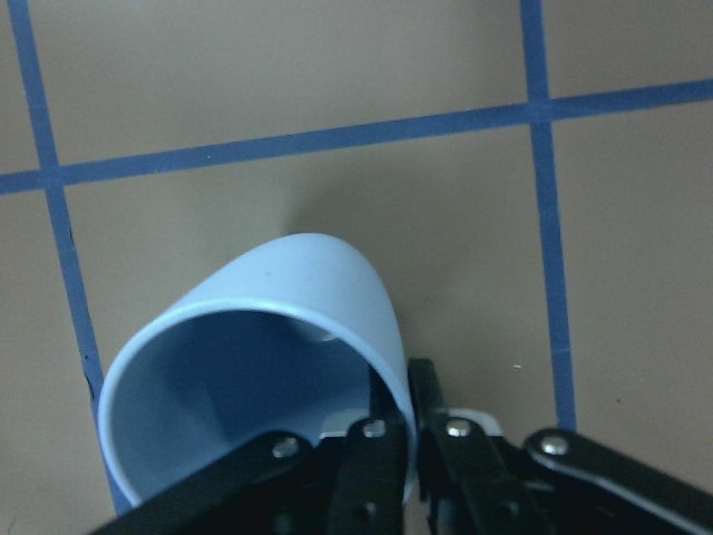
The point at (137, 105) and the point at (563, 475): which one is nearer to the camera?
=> point at (563, 475)
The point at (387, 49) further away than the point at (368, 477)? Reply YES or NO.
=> YES
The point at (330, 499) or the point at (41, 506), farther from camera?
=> point at (41, 506)
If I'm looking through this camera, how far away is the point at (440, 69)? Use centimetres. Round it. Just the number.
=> 24
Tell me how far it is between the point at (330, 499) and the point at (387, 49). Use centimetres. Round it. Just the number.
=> 21
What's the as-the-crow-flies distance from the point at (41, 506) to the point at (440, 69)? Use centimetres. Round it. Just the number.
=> 31
